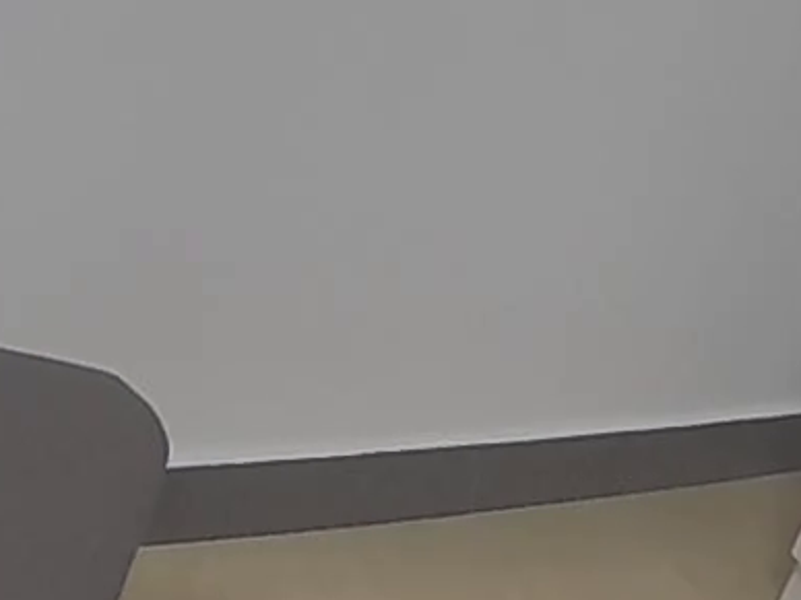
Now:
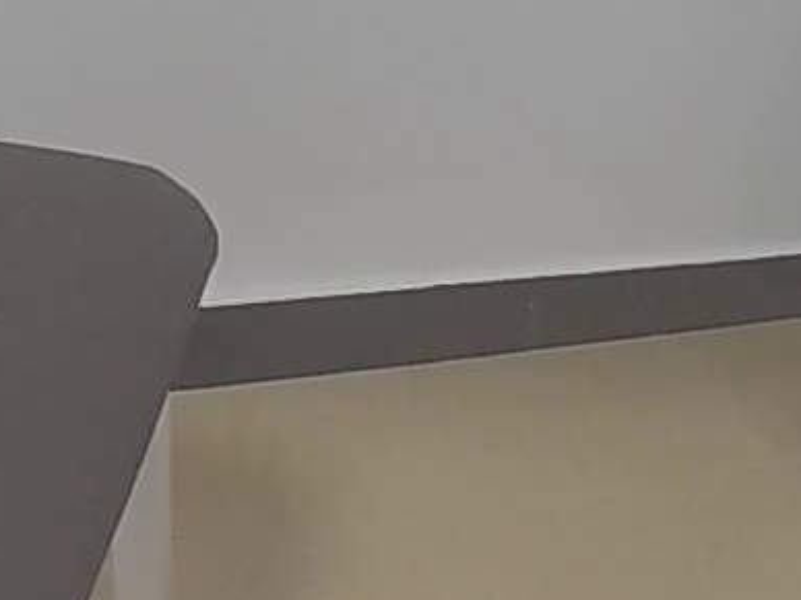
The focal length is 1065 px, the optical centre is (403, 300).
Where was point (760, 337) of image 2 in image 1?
[696, 499]
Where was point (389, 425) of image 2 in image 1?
[333, 589]
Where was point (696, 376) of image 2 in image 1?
[635, 540]
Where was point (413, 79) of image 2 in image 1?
[362, 259]
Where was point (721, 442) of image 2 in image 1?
out of view
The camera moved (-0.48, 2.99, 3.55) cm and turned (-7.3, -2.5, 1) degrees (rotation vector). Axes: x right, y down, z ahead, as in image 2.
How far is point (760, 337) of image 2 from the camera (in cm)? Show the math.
Match in image 1: (696, 499)
Lens distortion: too large to triangulate
Depth by eye ≈ 116.0 cm
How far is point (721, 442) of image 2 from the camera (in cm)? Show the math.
Match in image 1: out of view, so can't triangulate
Depth by eye ≈ 100.6 cm
